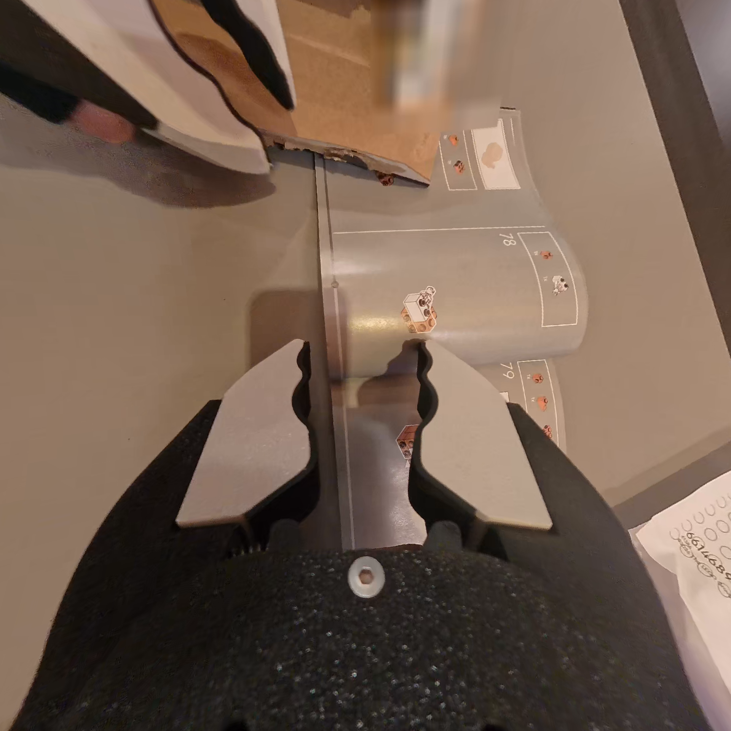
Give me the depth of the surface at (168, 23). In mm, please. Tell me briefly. Measured from the camera, the surface at (168, 23) is 159 millimeters away.
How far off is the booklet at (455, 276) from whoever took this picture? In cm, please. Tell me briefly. The depth of the booklet at (455, 276) is 14.7 centimeters.
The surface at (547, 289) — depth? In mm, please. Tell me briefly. The surface at (547, 289) sits 148 millimeters from the camera.
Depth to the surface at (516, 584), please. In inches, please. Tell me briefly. The depth of the surface at (516, 584) is 1.9 inches.
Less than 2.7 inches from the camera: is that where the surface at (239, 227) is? no
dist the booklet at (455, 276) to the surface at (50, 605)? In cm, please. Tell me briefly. Straight-line distance, the booklet at (455, 276) to the surface at (50, 605): 23.8 centimeters.
